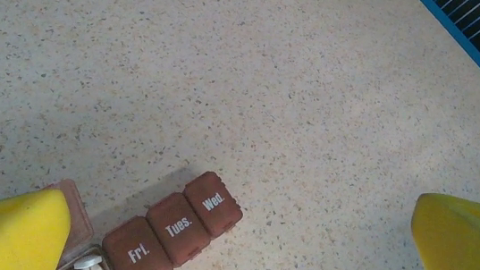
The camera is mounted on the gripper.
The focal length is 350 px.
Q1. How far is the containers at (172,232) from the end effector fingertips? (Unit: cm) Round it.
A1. 14 cm

